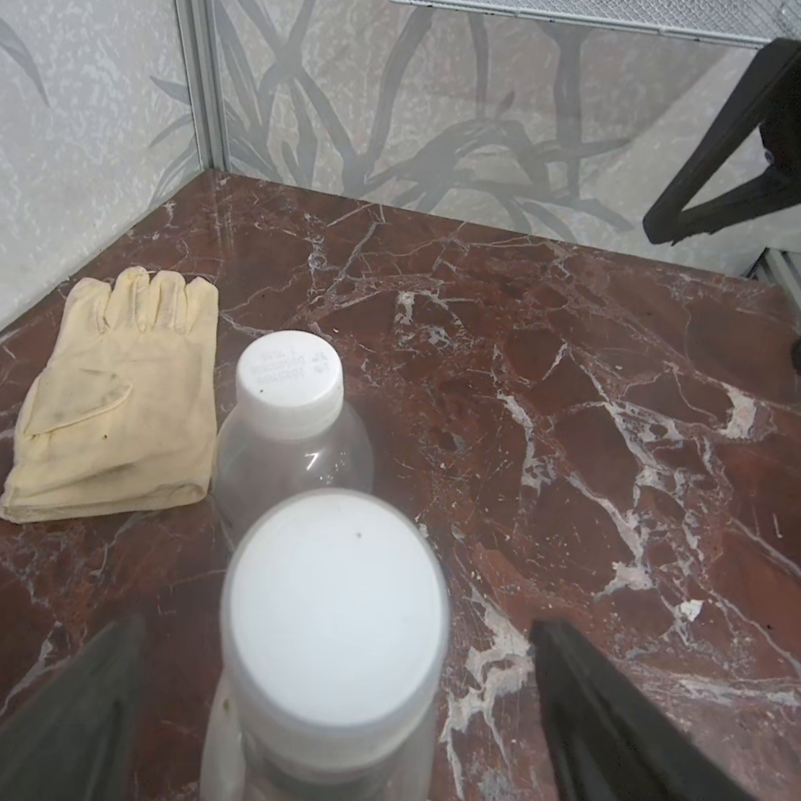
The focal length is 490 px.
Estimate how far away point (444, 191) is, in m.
0.664
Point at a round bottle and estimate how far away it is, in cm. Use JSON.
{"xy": [292, 438], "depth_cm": 17.5}
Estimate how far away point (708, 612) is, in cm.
28.7
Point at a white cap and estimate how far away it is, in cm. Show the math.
Location: (335, 597)
Opposite edges: (222, 632), (448, 632)
Size in the image = 448 − 222 = 226 px
Physical size ≈ 3.7 cm
Depth = focal length × physical size ÷ size in the image = 490 × 3.7 ÷ 226 = 8.0 cm
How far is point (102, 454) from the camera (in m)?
0.338
